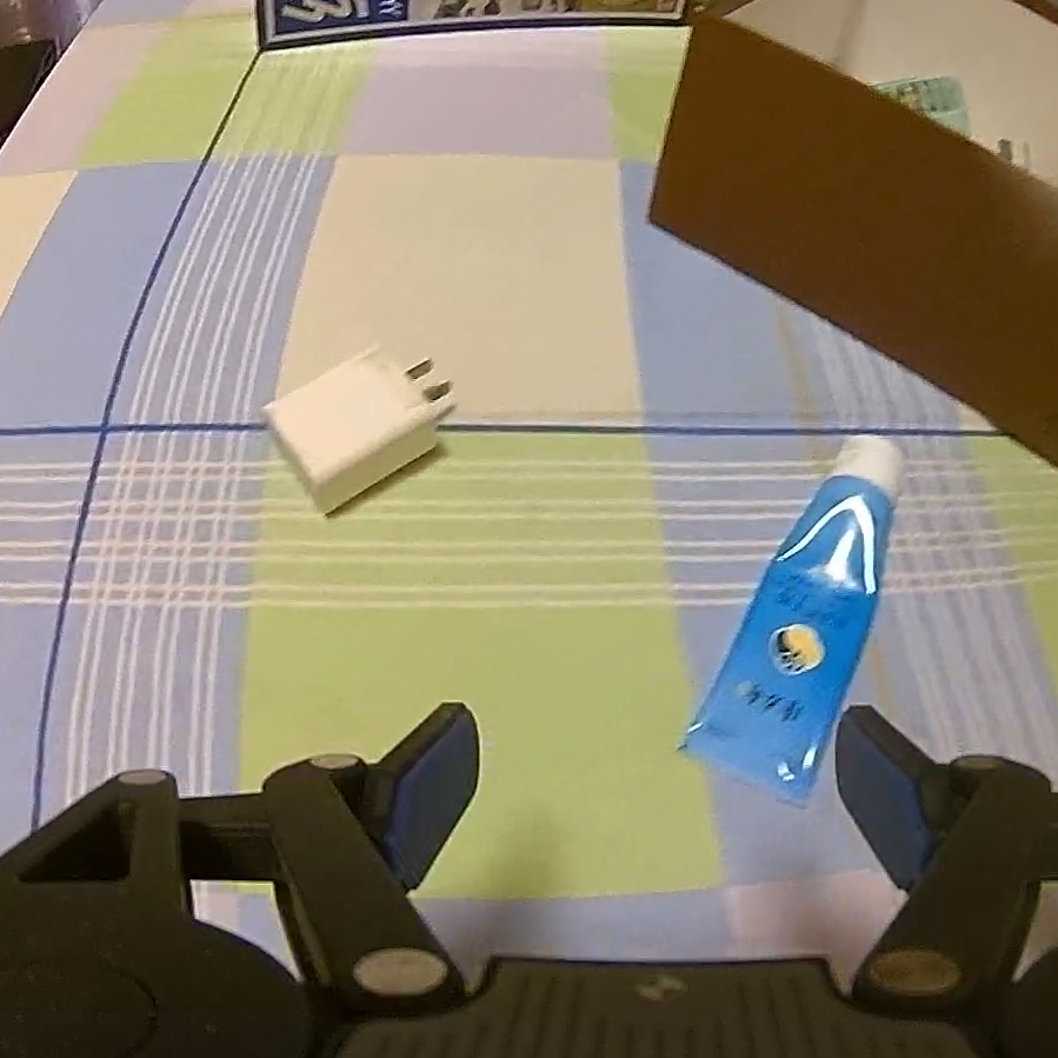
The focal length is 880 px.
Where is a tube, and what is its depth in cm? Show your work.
Pixel: (771, 709)
Edge pixels: (760, 584), (866, 635)
Apparent size = √((866 − 760)² + (635 − 584)²) = 118 px
True size ≈ 4.1 cm
Depth = focal length × true size ÷ apparent size = 880 × 4.1 ÷ 118 = 30.6 cm
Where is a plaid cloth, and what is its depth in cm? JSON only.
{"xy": [91, 576], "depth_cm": 26.0}
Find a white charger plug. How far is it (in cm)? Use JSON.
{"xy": [352, 427], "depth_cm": 28.6}
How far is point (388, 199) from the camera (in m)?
0.384
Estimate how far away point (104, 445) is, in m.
0.288
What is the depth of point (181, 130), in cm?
38.8
